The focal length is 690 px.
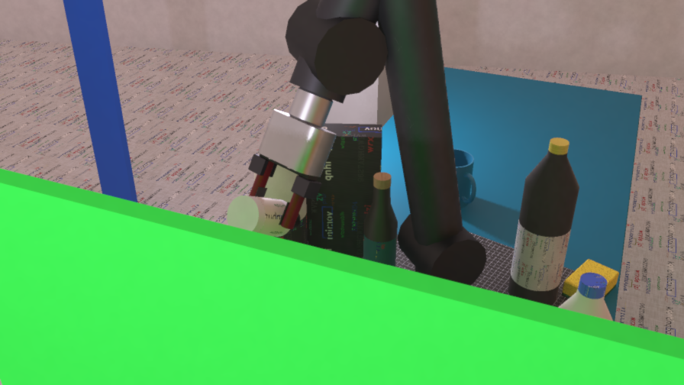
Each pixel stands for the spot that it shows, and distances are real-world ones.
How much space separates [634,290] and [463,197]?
1.304m

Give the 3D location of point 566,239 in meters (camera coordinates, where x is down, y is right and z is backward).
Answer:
(0.080, 0.381, -1.172)

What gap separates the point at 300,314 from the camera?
538mm

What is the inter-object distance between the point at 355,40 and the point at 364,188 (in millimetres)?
419

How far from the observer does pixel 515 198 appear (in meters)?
1.562

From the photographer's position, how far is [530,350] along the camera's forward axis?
467 mm

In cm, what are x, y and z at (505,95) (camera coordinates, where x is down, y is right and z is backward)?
(-29.1, 49.4, -207.9)

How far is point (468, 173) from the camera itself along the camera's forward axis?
4.842 ft

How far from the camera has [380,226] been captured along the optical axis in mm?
1197

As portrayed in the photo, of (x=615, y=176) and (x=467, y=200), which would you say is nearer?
(x=467, y=200)

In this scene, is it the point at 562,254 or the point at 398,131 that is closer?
the point at 398,131

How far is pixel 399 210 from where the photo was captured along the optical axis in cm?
151.9

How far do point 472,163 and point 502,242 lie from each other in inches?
7.38

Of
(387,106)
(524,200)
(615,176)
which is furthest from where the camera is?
(387,106)

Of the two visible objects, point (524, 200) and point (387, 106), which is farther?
point (387, 106)

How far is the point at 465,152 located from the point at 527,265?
399 millimetres

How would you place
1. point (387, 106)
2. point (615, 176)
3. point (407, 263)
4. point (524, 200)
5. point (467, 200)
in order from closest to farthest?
point (524, 200)
point (407, 263)
point (467, 200)
point (615, 176)
point (387, 106)

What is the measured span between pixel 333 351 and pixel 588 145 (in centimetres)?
143.1

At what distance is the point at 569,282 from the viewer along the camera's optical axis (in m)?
1.245

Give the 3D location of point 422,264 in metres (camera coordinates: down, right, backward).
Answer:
(0.115, 0.128, -1.094)

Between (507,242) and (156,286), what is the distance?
0.961 meters

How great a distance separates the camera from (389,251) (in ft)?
4.024

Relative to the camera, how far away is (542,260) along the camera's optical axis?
3.875ft
